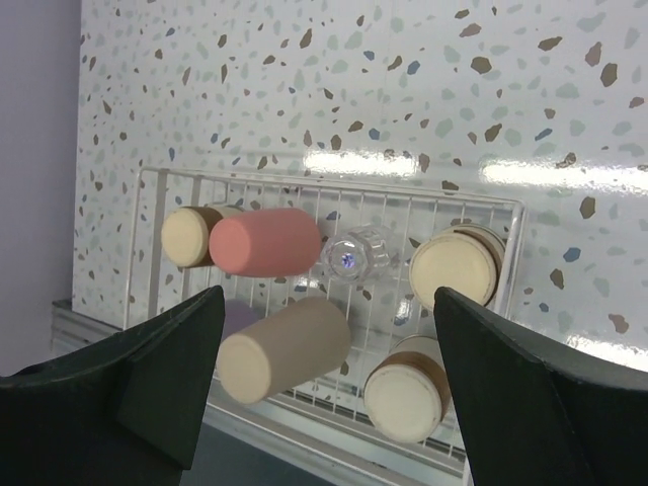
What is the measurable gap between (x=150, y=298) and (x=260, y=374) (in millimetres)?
234

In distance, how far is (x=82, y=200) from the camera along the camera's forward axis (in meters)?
0.724

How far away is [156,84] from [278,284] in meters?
0.378

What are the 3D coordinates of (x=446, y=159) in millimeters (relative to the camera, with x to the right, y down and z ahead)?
(121, -95, 422)

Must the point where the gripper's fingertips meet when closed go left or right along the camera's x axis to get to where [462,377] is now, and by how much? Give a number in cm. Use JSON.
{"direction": "right", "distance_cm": 3.9}

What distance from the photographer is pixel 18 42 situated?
25.81 inches

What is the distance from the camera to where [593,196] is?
36.3cm

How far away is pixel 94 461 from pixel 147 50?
2.310 ft

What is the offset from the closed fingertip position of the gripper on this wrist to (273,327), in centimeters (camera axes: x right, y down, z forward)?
(-5.1, 5.3, 21.2)

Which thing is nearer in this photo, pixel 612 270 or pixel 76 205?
pixel 612 270

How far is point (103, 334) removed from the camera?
0.706 metres

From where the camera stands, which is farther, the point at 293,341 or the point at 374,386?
the point at 293,341

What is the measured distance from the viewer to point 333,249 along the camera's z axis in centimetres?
36.1

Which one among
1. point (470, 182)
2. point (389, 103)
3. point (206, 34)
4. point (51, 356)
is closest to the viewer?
point (470, 182)

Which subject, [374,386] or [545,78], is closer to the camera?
[374,386]

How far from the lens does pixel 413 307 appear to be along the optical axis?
447mm

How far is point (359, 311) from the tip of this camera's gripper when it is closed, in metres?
0.334

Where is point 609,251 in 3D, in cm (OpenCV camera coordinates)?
(25.3, 0.2, 35.9)

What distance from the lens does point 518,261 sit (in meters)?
0.388

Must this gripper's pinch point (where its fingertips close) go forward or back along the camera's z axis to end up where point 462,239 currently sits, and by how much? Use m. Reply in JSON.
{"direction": "forward", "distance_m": 0.143}

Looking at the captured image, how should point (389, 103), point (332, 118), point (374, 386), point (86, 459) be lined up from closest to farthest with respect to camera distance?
point (86, 459), point (374, 386), point (389, 103), point (332, 118)

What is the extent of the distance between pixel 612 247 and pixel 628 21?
19.8 centimetres

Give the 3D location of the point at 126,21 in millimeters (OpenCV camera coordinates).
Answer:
(-338, -374, 647)

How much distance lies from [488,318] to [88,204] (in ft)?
2.572

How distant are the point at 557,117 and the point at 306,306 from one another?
1.006ft

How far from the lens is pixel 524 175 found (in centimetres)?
38.8

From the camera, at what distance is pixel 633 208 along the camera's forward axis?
1.146 ft
